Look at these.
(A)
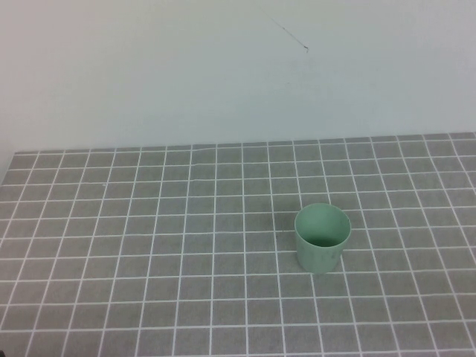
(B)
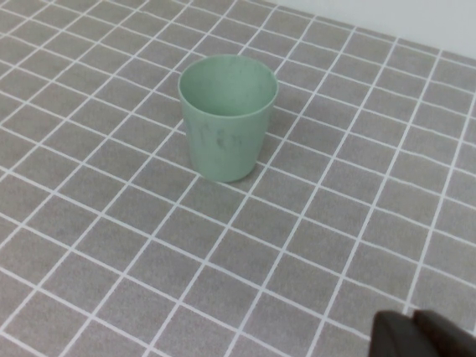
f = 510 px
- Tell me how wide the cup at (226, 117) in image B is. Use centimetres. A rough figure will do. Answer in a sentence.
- To fit around the cup at (226, 117) in image B, the fingers should spread 7 cm.
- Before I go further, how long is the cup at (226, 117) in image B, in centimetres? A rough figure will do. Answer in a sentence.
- Tip to tip, the cup at (226, 117) in image B measures about 10 cm.
